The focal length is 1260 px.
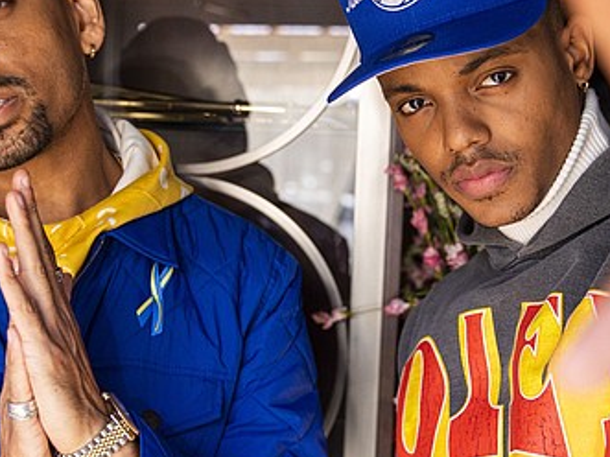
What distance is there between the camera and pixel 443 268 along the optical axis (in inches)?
92.7

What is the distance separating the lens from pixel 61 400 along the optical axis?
138 cm

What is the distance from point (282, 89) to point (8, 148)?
878 millimetres

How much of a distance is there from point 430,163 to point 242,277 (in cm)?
38

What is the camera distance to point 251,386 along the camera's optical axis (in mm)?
1760

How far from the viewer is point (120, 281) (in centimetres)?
173

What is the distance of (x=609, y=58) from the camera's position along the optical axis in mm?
544

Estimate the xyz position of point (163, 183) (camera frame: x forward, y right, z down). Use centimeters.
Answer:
(183, -21, -7)

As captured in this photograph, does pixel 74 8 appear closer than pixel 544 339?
No

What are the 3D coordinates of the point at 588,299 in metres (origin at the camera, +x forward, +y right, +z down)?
(1.39, 0.32, 0.08)

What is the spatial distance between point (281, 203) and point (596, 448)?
1.18 m

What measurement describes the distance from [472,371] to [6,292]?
1.86 ft

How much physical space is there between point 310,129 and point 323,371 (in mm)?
467

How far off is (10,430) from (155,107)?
3.61 ft

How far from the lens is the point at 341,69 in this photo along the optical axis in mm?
2409

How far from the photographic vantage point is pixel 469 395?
154 cm

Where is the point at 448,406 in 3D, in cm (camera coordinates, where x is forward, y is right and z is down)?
(157, 18, 22)

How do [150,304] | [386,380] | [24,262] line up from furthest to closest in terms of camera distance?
1. [386,380]
2. [150,304]
3. [24,262]

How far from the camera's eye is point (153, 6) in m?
2.46

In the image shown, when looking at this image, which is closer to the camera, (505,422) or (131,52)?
(505,422)

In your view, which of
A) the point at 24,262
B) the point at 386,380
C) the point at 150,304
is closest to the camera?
the point at 24,262

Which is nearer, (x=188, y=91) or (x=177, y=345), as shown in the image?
(x=177, y=345)

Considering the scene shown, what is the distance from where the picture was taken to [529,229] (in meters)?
1.53
